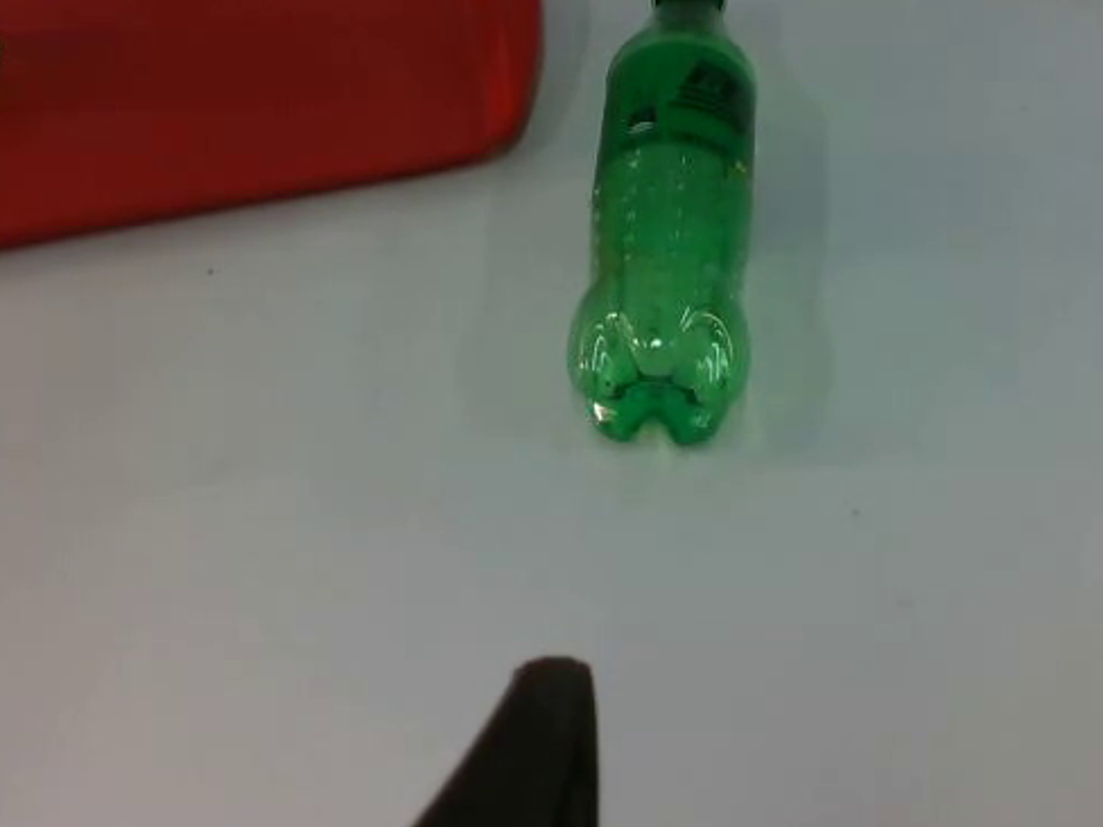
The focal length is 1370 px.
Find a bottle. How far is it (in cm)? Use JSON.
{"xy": [661, 328], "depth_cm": 45.4}
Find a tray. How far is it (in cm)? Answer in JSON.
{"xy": [283, 23], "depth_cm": 65.4}
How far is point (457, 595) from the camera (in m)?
0.45
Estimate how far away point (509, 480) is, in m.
0.48
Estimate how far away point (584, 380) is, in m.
0.46
